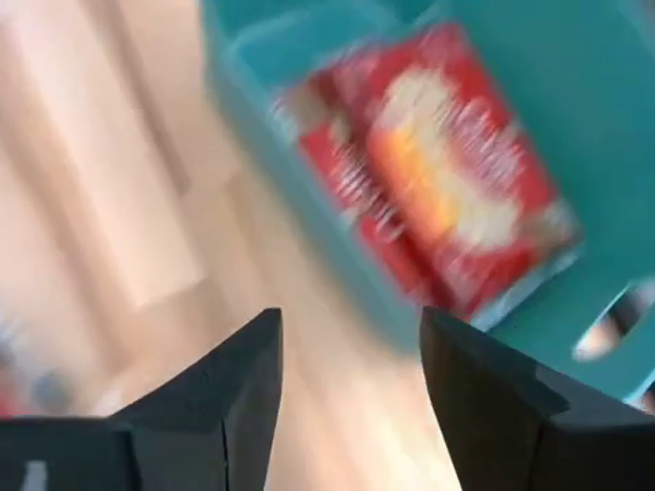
What lateral correction lines the TCP up with the basket at <646, 164>? I need it in centimetres. Answer in JSON. Count left as positive.
=> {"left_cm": -18}
As seen by the hand camera, should the hand move up or down to line up on the basket at <646, 164>? Answer in JSON.
=> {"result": "up"}
Along the approach axis, how far is the basket at <646, 164> ahead of the jaws? I need it in centimetres. Answer in JSON.
=> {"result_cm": 15}
